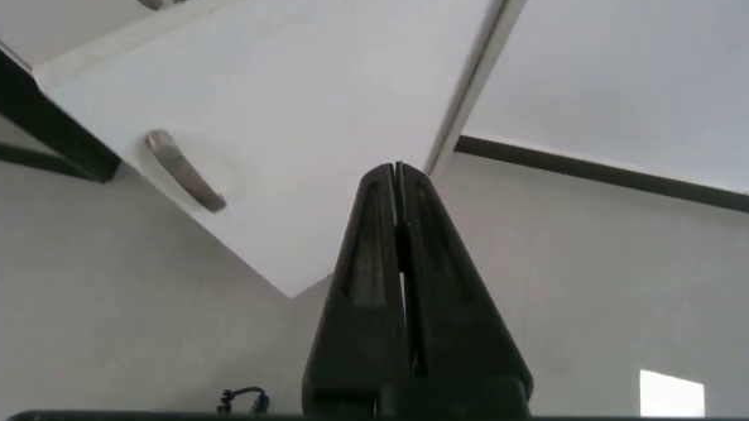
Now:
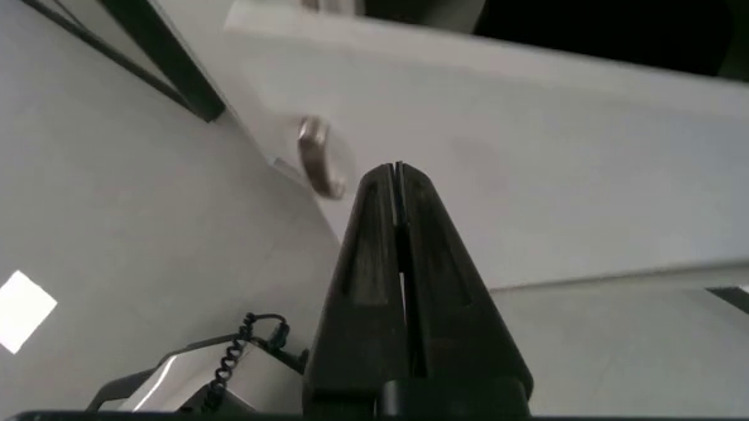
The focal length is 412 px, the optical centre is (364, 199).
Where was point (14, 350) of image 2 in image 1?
out of view
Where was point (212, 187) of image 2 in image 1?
[124, 241]
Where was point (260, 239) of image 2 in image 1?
[185, 273]
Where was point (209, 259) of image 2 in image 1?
[139, 309]
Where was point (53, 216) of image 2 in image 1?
out of view
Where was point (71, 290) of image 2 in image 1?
out of view
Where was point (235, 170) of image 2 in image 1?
[143, 218]
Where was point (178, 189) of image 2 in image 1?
[89, 253]
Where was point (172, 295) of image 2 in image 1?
[109, 357]
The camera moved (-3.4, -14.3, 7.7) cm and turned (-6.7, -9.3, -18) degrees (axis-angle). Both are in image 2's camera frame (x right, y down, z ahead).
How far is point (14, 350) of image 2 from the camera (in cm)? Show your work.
Match in image 1: out of view, so can't triangulate
Estimated depth ≈ 93.4 cm
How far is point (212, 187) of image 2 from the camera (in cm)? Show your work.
Match in image 1: (124, 241)
Lens distortion: small
With the camera's turn undone = (124, 241) rotated by (6.7, 9.3, 18) degrees = (211, 131)
Disparity in y = 131 - 187 = -56 px
Pixels from centre = 131 - 199 = -68 px
Depth = (focal length × move down - pixels from centre × move ahead) / disparity = (412 × (-14.3) - (-68) × 7.7) / (-56) = (-5891.6 - (-523.6)) / (-56) = -5368 / (-56) = 95.9 cm
